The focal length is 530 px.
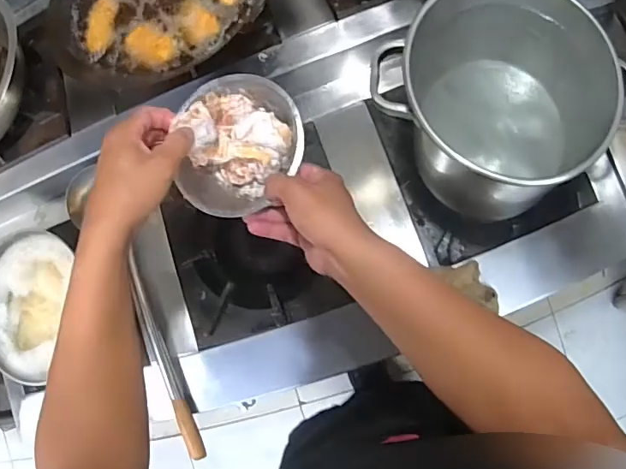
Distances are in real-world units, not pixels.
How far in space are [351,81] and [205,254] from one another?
383 millimetres

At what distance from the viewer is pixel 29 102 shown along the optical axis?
928 millimetres

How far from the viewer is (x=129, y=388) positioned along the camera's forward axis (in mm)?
430

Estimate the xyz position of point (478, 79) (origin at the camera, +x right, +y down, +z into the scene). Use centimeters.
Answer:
(25.5, -22.7, 74.5)

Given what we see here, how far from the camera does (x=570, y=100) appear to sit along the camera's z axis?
24.47 inches

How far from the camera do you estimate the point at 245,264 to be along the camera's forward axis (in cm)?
87.4

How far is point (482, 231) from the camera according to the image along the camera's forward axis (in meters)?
0.80

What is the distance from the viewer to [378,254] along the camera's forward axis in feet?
1.52

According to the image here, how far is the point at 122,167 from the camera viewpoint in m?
0.45

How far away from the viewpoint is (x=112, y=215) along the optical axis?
1.414 feet

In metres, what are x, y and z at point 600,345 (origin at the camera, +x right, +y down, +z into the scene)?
(0.839, 0.335, 1.346)

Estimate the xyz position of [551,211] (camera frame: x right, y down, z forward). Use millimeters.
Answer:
(384, -30, 784)

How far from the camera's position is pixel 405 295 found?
44.6 centimetres
